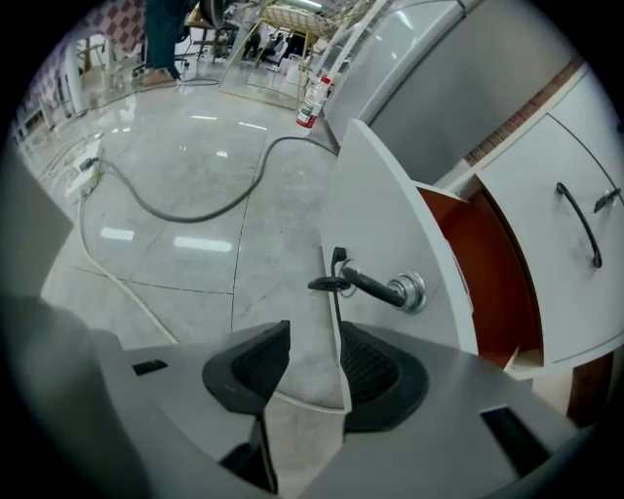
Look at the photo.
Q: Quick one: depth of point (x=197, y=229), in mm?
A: 208
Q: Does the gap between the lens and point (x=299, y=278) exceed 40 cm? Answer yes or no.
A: No
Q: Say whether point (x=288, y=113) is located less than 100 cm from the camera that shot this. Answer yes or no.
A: Yes
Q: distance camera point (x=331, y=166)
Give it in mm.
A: 466
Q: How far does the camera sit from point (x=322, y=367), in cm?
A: 19.7
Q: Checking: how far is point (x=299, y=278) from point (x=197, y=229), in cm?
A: 19.4
